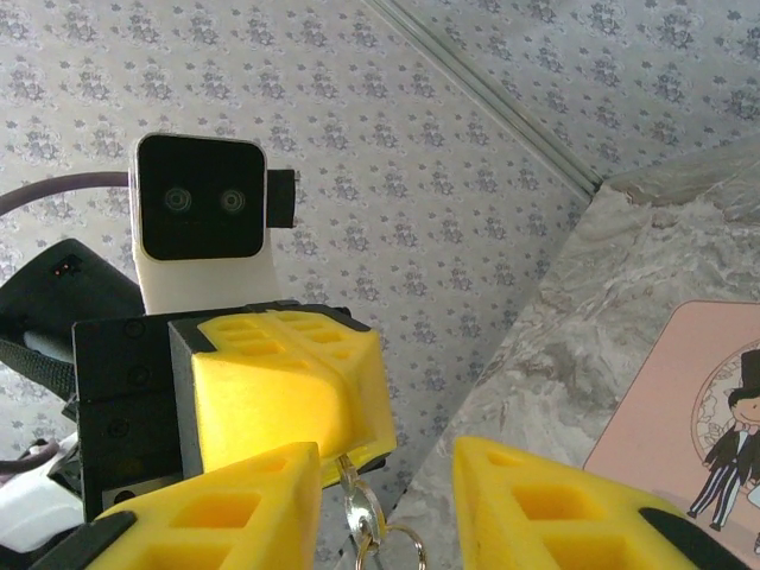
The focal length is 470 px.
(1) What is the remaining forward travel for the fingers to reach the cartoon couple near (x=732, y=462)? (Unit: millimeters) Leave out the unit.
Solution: 137
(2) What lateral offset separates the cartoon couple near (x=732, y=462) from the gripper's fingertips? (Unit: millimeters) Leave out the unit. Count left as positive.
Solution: -213
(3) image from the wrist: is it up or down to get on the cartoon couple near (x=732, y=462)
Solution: down
